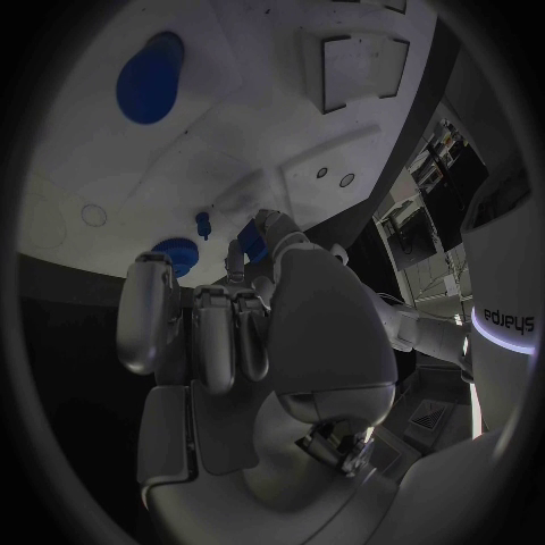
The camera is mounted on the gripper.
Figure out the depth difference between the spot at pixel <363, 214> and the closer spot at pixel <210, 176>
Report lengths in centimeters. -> by 22 centimeters
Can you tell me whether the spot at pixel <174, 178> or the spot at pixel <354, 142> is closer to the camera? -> The spot at pixel <174, 178> is closer.
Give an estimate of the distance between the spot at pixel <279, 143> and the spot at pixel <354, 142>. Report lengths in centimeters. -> I'd say 8 centimeters.
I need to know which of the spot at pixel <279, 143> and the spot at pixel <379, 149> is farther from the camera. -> The spot at pixel <379, 149>, I'd say.
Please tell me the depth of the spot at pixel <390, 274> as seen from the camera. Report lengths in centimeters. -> About 120 centimeters from the camera.
